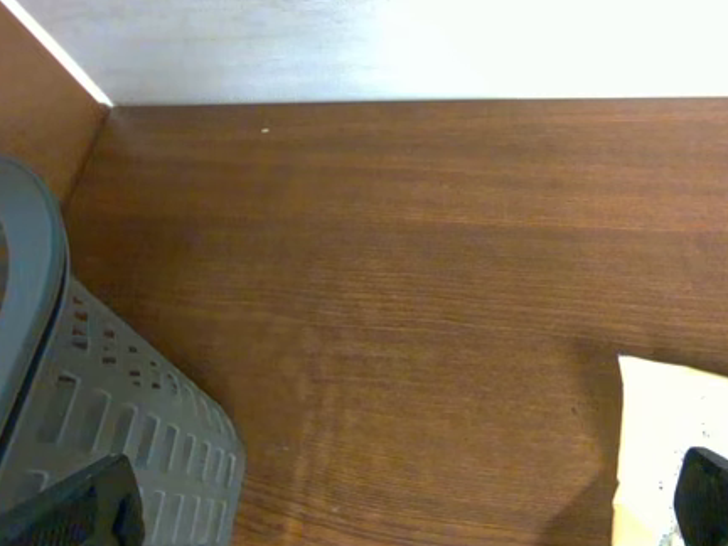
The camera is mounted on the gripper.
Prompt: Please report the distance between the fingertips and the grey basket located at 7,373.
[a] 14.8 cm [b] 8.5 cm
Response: [a]

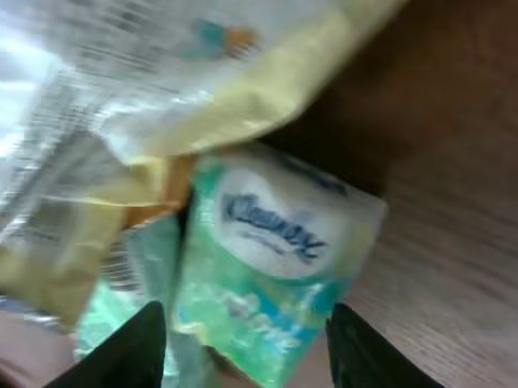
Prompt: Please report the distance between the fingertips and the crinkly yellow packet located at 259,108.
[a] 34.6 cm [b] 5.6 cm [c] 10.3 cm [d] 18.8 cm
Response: [b]

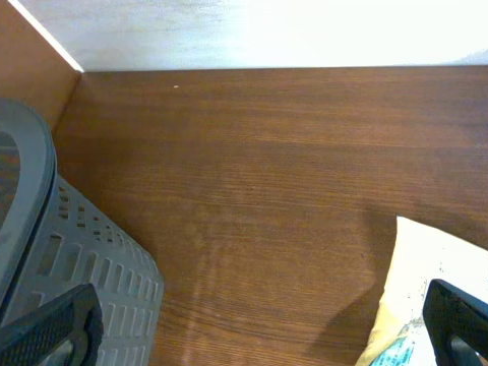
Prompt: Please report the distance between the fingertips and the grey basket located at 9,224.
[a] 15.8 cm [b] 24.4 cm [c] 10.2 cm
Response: [a]

